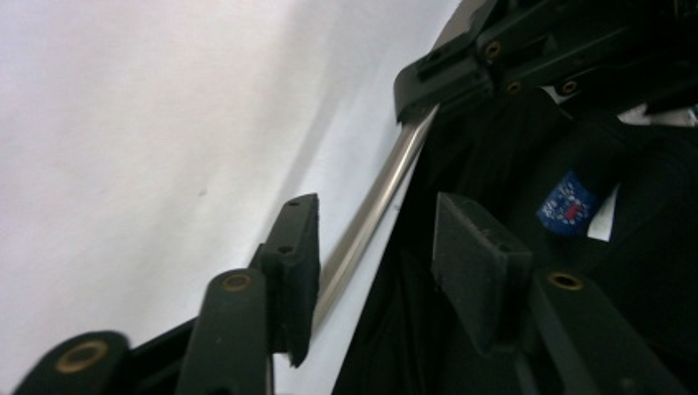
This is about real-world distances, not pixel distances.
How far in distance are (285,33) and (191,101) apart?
63 millimetres

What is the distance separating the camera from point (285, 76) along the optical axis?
0.195m

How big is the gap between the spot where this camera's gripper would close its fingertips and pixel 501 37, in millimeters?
81

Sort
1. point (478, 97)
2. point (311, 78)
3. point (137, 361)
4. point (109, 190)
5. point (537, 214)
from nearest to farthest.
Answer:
point (137, 361), point (478, 97), point (109, 190), point (311, 78), point (537, 214)

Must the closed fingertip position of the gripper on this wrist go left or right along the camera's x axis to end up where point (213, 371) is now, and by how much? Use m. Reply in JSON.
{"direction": "left", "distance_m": 0.028}

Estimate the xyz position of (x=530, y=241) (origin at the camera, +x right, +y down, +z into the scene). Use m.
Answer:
(0.130, 0.031, 0.254)

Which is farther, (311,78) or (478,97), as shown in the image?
(311,78)

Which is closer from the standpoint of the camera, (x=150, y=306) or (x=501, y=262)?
(x=501, y=262)

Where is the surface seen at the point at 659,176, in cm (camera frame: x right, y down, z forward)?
(21.1, -1.4, 24.1)

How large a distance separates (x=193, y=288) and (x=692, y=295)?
291mm

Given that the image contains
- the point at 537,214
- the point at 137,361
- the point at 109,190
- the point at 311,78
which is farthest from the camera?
the point at 537,214

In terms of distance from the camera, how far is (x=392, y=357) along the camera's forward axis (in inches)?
10.32

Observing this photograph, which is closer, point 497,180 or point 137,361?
point 137,361

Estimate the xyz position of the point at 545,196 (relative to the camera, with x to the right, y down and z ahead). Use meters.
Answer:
(0.144, -0.001, 0.261)

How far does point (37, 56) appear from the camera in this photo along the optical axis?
162mm

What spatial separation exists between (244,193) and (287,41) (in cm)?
8.7

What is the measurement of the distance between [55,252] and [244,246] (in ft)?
0.271

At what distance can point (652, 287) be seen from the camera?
22.7 centimetres

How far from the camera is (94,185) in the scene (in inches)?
6.53

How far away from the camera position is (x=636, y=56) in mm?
133

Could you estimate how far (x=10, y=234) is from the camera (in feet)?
0.511

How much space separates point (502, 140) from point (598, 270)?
11.2 centimetres

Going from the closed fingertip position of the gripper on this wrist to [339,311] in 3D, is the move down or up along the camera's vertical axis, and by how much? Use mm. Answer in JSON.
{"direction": "down", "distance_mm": 55}

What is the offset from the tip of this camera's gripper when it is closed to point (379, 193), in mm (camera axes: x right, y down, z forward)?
(3, -9, 31)

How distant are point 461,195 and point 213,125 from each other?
0.176m

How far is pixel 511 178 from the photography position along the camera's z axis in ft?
0.909

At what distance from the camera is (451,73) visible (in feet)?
0.461
